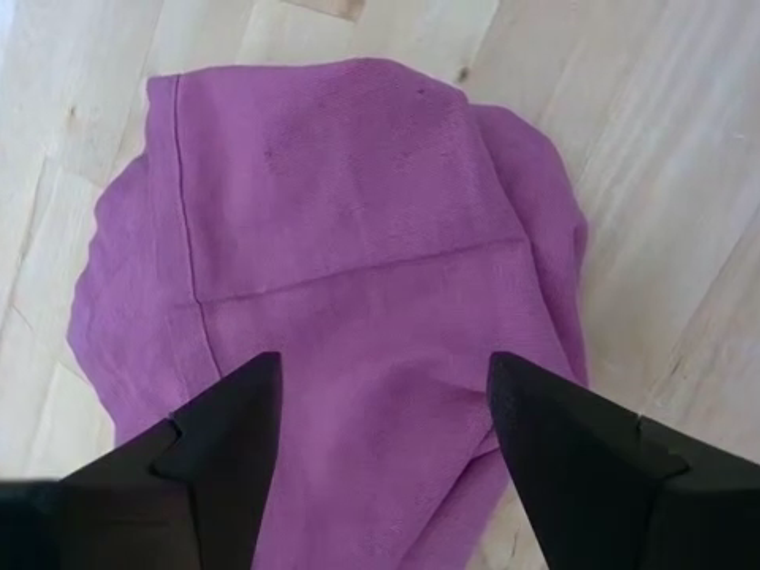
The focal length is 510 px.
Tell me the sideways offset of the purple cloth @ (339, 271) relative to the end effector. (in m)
left by 0.012 m
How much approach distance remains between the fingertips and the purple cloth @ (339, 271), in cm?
6.2 cm
